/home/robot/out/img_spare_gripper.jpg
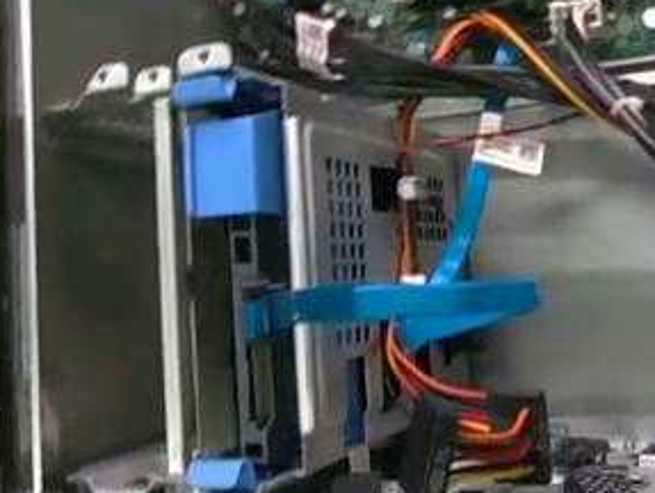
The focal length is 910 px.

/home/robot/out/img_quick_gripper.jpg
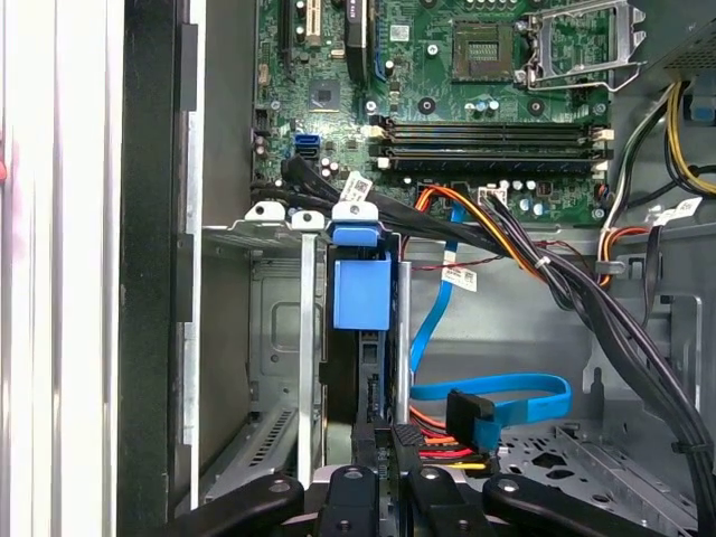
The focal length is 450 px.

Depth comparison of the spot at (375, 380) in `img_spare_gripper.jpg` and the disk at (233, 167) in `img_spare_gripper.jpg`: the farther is the spot at (375, 380) in `img_spare_gripper.jpg`.
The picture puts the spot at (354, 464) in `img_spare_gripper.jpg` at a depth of 0.283 meters.
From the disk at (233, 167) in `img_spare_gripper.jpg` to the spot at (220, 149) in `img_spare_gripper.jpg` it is 0.007 meters.
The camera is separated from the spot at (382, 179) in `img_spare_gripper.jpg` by 0.313 meters.
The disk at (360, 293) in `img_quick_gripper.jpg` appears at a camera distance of 0.169 meters.
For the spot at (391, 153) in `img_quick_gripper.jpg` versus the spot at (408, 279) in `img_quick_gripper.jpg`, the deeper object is the spot at (391, 153) in `img_quick_gripper.jpg`.
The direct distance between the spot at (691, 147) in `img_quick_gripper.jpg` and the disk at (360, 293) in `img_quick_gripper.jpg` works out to 0.295 meters.
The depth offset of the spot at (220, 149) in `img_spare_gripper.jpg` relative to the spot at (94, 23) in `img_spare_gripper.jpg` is -0.061 meters.
